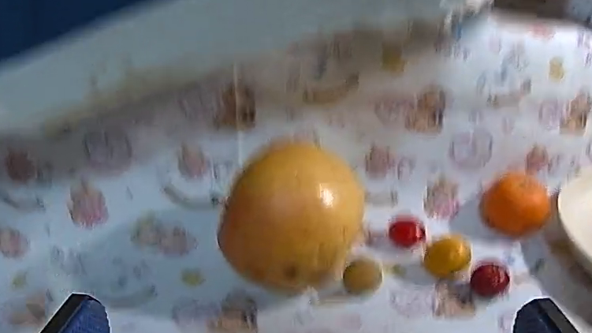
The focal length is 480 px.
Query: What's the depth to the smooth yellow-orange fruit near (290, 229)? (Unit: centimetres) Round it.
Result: 24 cm, roughly.
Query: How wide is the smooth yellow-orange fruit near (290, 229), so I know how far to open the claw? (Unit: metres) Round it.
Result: Something like 0.07 m.
